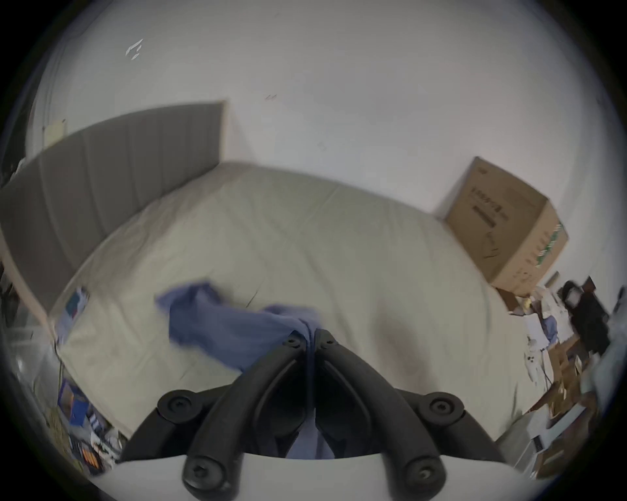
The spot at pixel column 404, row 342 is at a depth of 0.338 m.
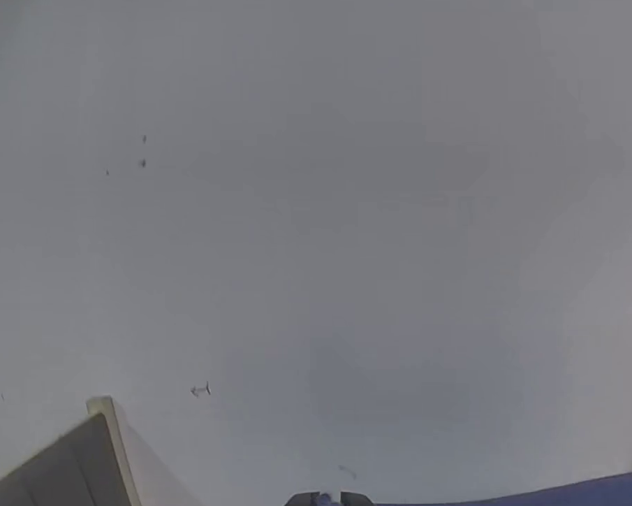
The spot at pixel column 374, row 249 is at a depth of 0.839 m.
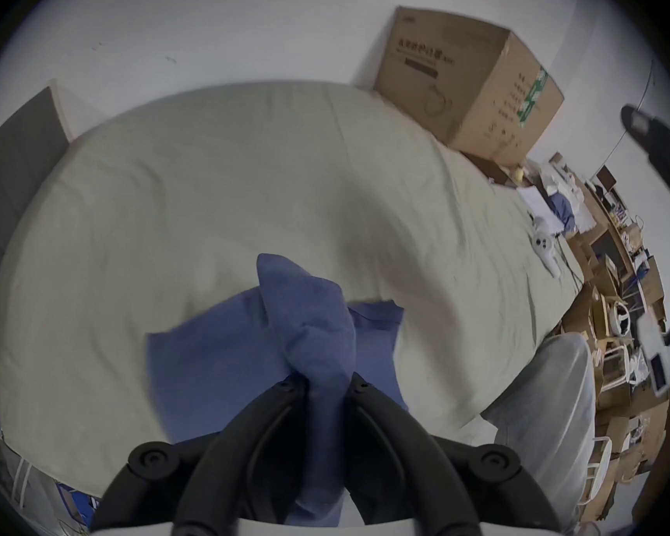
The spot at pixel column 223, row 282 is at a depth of 0.229 m.
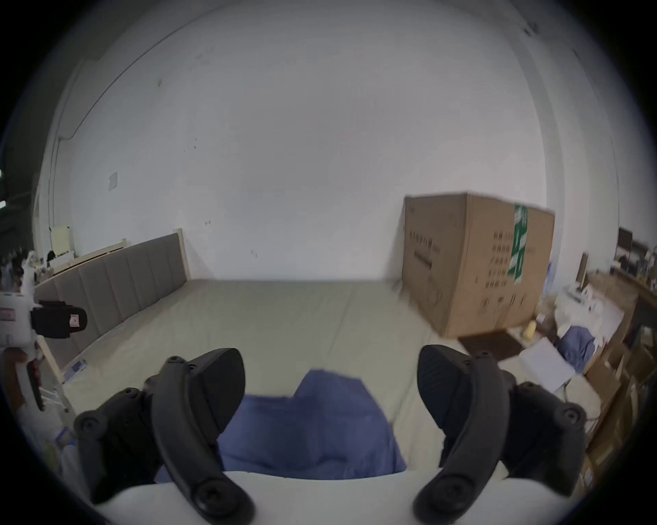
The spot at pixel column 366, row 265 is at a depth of 1.174 m.
